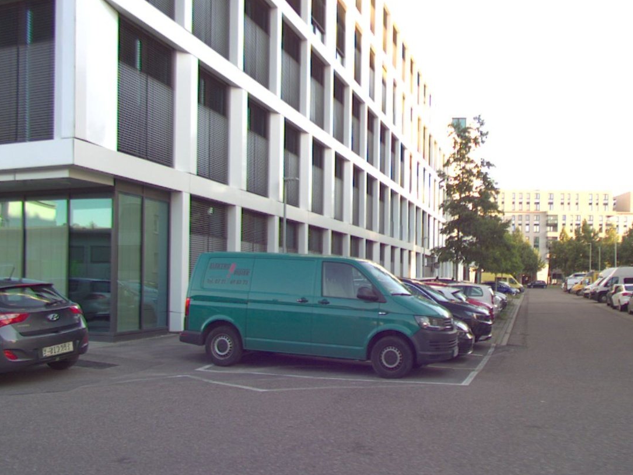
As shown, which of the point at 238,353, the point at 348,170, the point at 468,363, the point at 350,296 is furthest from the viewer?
the point at 348,170

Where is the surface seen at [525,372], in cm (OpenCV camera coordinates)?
(368, 230, 985)

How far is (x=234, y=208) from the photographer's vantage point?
56.5ft

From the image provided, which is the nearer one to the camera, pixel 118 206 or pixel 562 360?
pixel 562 360

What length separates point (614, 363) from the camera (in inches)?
427

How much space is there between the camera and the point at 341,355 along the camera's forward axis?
9.24 meters

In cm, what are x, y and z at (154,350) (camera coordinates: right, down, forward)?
(-305, 211, 1131)

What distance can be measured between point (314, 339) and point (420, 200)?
3729 centimetres

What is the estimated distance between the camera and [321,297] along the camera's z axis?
9482mm

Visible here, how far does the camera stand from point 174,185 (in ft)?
47.0

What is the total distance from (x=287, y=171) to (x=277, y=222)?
247 cm

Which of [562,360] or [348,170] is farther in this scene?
[348,170]

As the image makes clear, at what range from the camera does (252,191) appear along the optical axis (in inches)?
740

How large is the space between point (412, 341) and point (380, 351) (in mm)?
581

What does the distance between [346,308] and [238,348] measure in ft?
6.77

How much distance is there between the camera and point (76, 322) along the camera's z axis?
9.12m

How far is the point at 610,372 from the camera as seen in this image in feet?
31.7

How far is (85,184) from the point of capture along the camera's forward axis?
1292 centimetres

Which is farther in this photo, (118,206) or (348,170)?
(348,170)

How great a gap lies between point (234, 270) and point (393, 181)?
94.1ft

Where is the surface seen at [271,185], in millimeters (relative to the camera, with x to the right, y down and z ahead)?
(-1464, -1688, 19884)

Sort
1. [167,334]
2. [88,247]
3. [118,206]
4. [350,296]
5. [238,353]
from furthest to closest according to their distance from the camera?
[88,247] > [167,334] > [118,206] > [238,353] > [350,296]

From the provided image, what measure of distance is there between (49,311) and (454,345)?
608 centimetres
